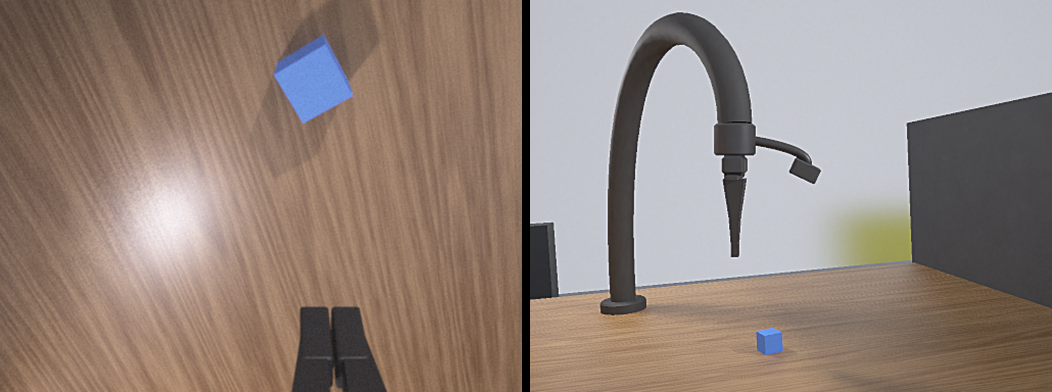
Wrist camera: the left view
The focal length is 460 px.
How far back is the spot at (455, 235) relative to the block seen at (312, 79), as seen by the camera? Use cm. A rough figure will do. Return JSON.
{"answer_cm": 7}

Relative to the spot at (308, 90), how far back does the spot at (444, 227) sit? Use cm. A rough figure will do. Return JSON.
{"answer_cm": 6}

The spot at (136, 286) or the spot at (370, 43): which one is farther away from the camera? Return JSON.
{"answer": "spot at (136, 286)"}

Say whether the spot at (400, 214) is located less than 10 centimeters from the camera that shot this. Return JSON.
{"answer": false}

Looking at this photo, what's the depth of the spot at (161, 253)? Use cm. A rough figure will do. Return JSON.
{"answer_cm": 31}

